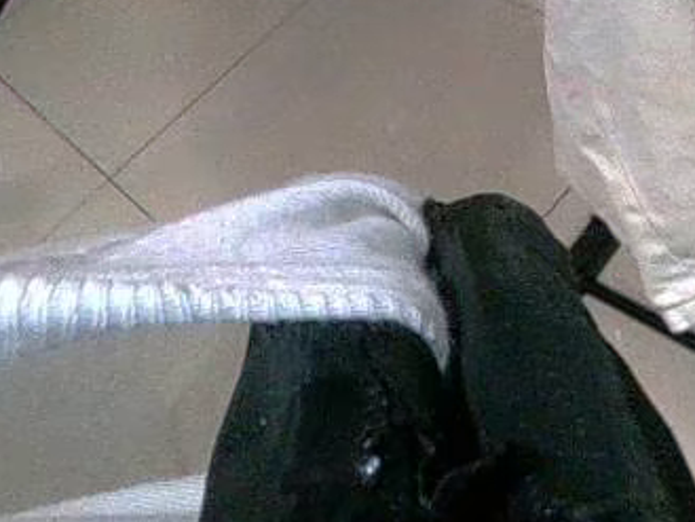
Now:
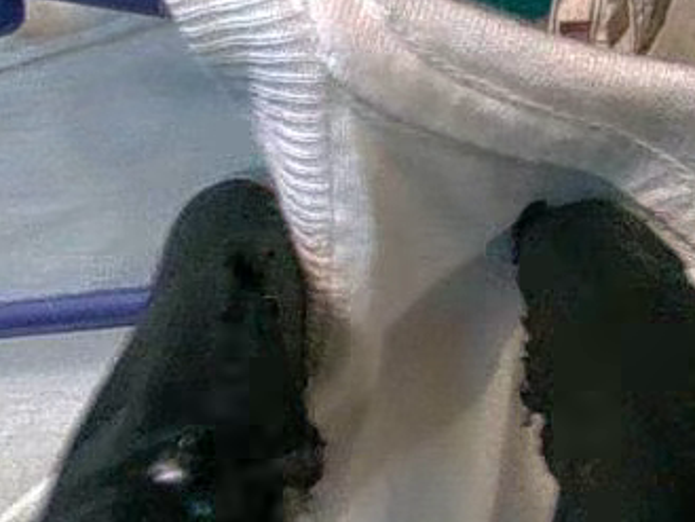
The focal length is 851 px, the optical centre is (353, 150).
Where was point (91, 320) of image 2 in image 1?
out of view
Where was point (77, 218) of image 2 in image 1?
out of view
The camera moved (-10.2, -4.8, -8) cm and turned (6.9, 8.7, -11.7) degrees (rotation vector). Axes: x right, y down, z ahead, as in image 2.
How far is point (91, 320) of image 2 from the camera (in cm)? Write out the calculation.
Same point in image 1: out of view, so can't triangulate
Depth ≈ 12.1 cm
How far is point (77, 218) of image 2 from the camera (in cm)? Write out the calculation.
Same point in image 1: out of view, so can't triangulate
Depth ≈ 11.4 cm
